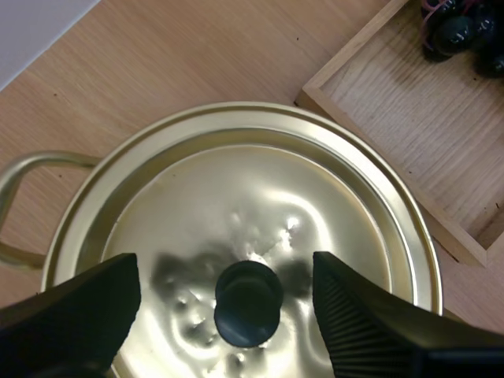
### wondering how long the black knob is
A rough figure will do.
3 centimetres.

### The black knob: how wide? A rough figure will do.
2 centimetres.

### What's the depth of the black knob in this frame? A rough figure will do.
10 centimetres.

